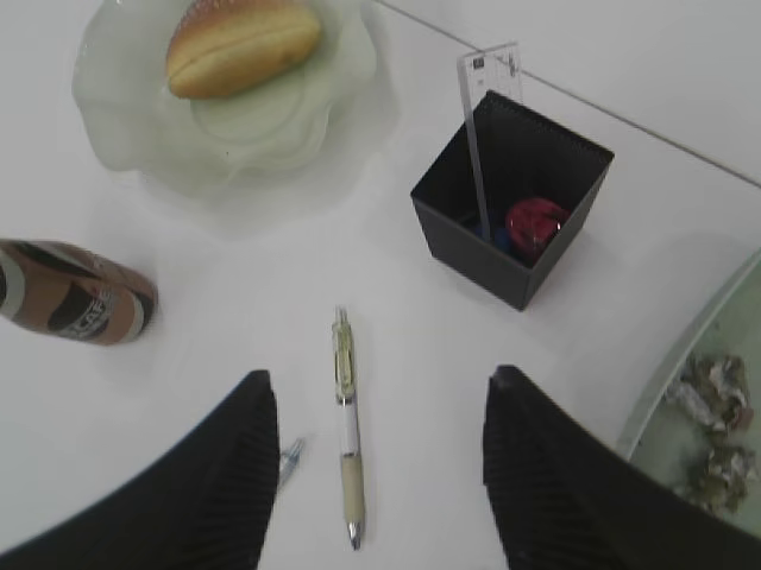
After a 0.4 m push forward along its pointing axis, is the end effector still shy of the red pencil sharpener at column 538, row 221? Format: JSON
=> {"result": false}
What's the remaining forward stroke to the yellow-green pen at column 346, row 441 in m? Round it. Format: JSON
=> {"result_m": 0.19}
Side offset from my fingertips to the red pencil sharpener at column 538, row 221 in m? Round it. Format: JSON Use signs: + is right.
=> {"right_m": 0.11}
Tell me how to nudge the arm so it's aiming right at the yellow-green pen at column 346, row 441. In m, please. Round it. Format: JSON Count right and down as positive.
=> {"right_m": -0.02, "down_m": 0.18}
